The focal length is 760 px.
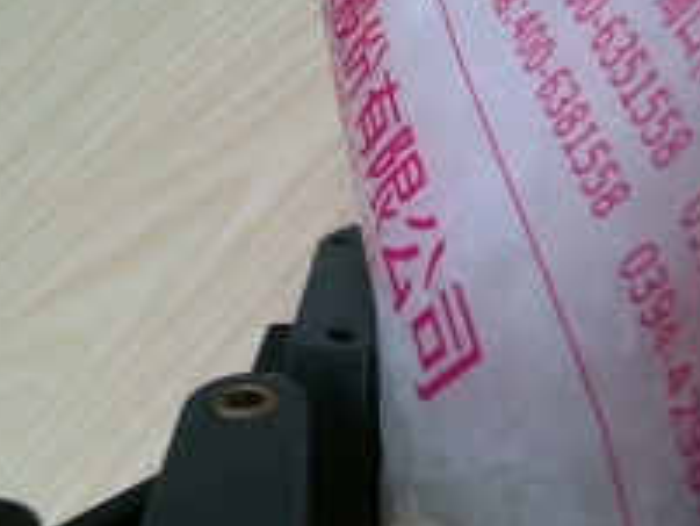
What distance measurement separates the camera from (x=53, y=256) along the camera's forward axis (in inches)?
8.43

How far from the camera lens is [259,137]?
8.29 inches

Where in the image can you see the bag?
(670, 221)

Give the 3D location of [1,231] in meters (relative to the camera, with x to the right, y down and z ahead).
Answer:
(-0.098, -0.009, 0.228)

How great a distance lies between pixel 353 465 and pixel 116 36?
8.68 inches

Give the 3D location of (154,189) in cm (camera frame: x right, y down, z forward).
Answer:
(-5.2, -2.0, 21.4)

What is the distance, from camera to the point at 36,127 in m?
0.250

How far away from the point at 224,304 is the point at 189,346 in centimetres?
1.3

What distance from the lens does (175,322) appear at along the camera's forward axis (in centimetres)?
18.5

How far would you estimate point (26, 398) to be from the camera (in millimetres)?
189

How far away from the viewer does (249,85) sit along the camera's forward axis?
0.738ft

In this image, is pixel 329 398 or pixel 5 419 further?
pixel 5 419

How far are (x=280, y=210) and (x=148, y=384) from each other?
0.172ft

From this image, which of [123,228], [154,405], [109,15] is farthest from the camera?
[109,15]

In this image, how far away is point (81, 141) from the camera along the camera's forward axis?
0.238m

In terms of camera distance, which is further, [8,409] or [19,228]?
[19,228]

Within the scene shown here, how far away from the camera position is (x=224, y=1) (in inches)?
9.93
